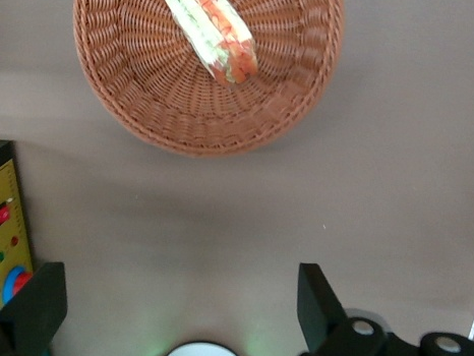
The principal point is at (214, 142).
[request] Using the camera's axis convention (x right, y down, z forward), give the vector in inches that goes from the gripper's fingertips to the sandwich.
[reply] (0.2, -6.8, 8.6)
